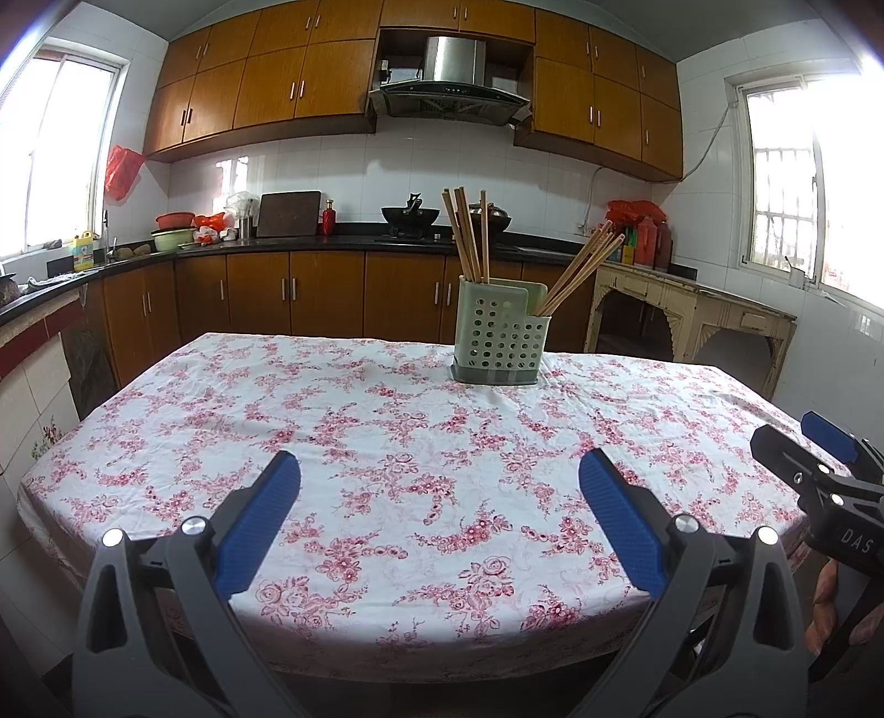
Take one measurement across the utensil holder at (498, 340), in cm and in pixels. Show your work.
True span: about 12.9 cm
Opposite edges: (456, 328), (545, 336)
Span in pixels = sqrt((545 - 456)^2 + (336 - 328)^2) = 89 px
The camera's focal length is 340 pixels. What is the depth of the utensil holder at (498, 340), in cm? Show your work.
Depth = focal length * true span / span in pixels = 340 * 12.9 / 89 = 49.3 cm
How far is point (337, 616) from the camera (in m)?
0.152
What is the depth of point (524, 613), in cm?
16.4
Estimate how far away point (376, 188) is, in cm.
188.6
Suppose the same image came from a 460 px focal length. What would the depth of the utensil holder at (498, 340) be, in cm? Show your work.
Depth = focal length * true span / span in pixels = 460 * 12.9 / 89 = 66.7 cm
